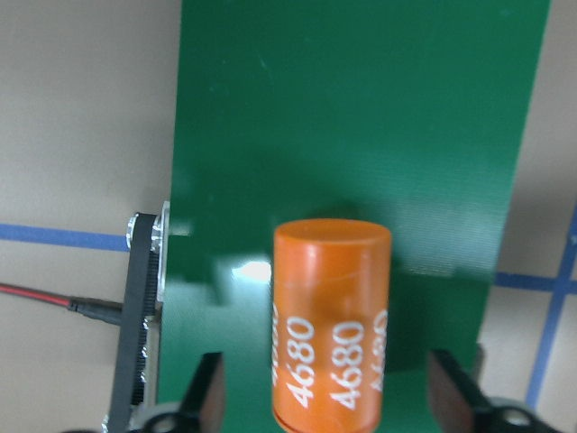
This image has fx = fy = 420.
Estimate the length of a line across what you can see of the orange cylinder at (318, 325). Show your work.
Actual size: about 4.3 cm
Opposite edges: (272, 324), (385, 327)
Size in pixels = sqrt((385 - 272)^2 + (327 - 324)^2) = 113 px
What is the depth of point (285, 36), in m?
0.169
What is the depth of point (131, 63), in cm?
23.7
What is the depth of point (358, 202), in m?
0.183
